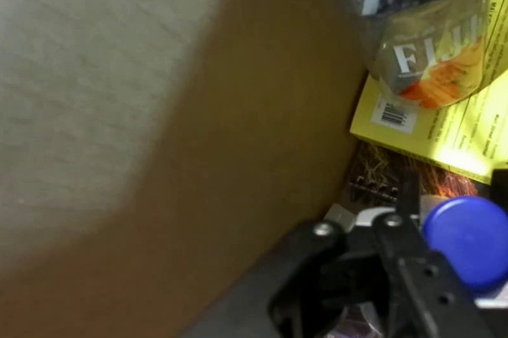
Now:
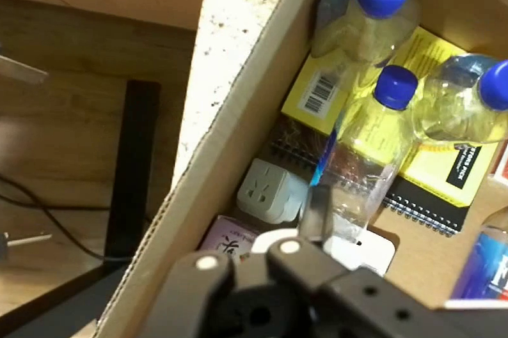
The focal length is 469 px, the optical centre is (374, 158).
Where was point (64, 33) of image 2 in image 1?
hidden
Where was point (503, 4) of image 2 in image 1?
out of view
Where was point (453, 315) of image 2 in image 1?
on the gripper
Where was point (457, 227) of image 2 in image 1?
out of view
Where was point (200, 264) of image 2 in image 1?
on the gripper
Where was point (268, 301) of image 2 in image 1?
on the gripper
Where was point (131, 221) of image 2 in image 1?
hidden
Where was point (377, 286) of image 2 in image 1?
on the gripper
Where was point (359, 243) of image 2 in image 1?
hidden
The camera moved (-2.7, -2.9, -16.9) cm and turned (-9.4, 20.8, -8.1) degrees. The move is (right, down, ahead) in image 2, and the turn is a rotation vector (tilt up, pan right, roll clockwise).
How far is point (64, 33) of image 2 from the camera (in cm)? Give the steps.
Match in image 1: hidden, so can't triangulate
Depth by eye ≈ 122.0 cm
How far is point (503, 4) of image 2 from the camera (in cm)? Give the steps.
Match in image 1: out of view, so can't triangulate
Depth by eye ≈ 34.7 cm
